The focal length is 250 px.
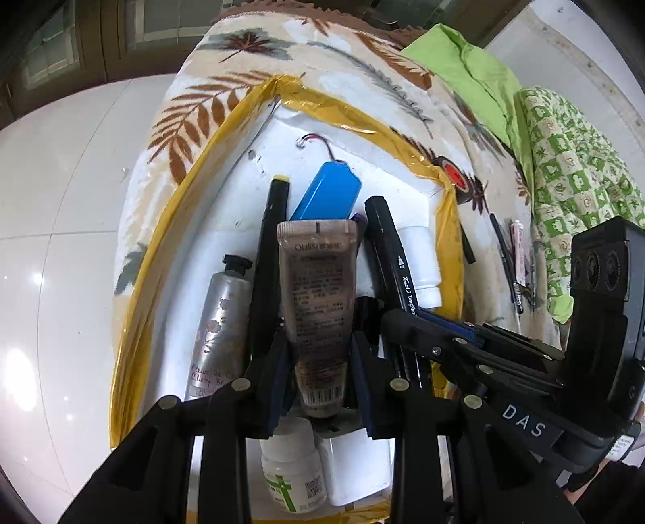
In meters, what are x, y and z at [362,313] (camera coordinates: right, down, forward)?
(0.028, 0.026, 0.158)

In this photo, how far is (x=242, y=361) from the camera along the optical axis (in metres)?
0.124

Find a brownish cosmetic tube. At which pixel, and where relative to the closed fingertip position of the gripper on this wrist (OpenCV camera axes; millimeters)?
(319,298), offset (0, -24, -27)

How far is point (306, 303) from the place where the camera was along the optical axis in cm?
10.3

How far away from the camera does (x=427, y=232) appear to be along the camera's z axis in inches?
6.75

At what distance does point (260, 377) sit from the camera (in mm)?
82

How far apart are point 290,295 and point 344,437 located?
88 mm

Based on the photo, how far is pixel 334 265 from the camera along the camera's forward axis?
0.100 meters

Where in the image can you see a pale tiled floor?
[60,242]

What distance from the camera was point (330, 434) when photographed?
0.118m

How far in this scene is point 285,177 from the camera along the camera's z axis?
0.165 metres

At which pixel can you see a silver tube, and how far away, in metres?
(219,321), 0.120 metres

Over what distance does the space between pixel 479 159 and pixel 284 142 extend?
308 millimetres

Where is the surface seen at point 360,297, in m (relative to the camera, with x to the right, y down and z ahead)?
(0.027, 0.016, 0.162)

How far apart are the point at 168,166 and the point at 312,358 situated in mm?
171

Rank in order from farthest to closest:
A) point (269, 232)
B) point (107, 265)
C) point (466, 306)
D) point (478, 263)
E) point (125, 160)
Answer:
point (125, 160)
point (107, 265)
point (478, 263)
point (466, 306)
point (269, 232)

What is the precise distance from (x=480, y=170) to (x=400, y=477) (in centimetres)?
39.3

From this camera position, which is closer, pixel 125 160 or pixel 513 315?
pixel 513 315

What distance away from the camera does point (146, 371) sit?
0.309 ft

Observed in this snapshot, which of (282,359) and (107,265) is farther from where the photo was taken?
(107,265)
